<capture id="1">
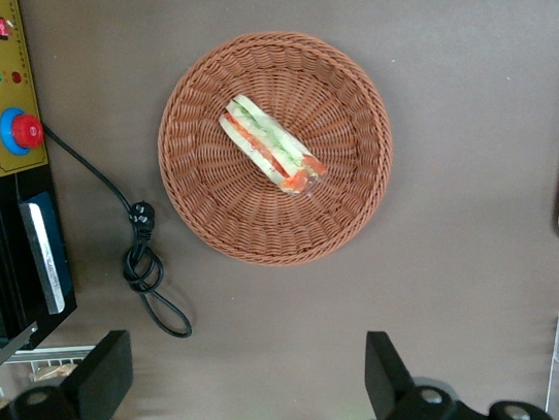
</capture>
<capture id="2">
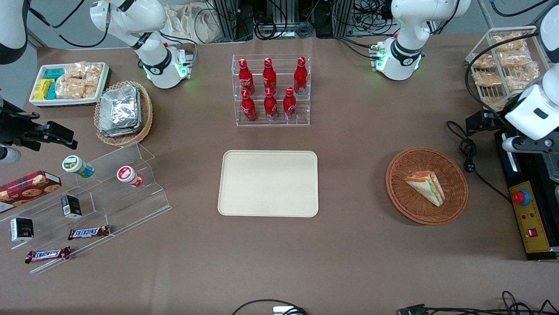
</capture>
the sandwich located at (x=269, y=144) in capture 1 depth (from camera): 454 mm
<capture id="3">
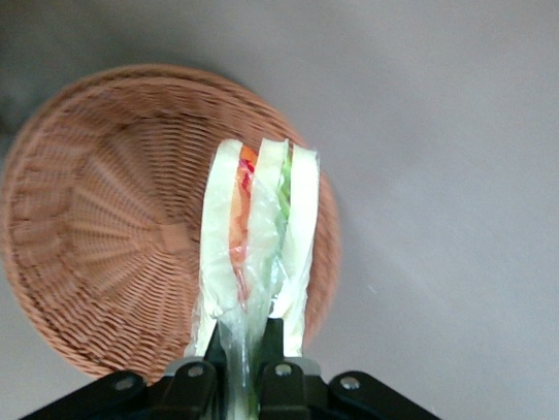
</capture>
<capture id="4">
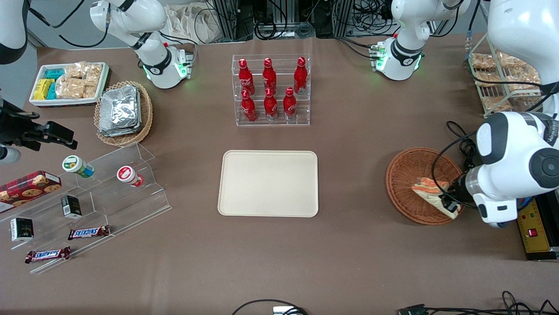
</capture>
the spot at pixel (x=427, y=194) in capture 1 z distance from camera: 562 mm
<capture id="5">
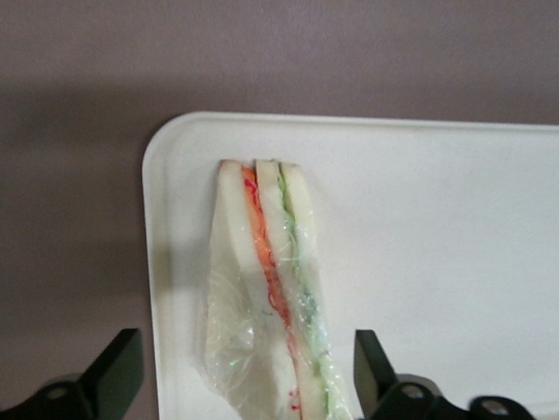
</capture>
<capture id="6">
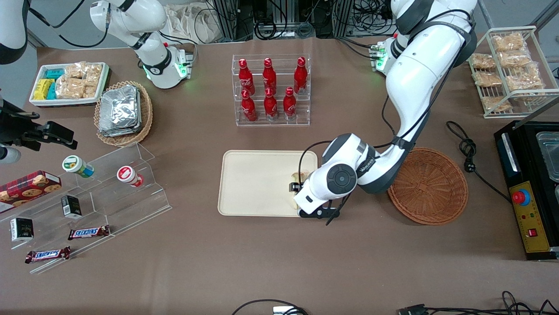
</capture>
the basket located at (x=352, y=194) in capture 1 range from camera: 536 mm
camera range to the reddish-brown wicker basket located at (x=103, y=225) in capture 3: 379 mm
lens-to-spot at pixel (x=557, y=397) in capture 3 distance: 397 mm
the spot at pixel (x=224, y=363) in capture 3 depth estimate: 129 mm
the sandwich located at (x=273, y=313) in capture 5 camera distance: 196 mm
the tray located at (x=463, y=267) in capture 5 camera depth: 290 mm
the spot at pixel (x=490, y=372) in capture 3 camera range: 396 mm
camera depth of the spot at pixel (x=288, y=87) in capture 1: 515 mm
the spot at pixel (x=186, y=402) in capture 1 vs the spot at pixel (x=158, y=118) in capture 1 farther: The spot at pixel (x=186, y=402) in capture 1
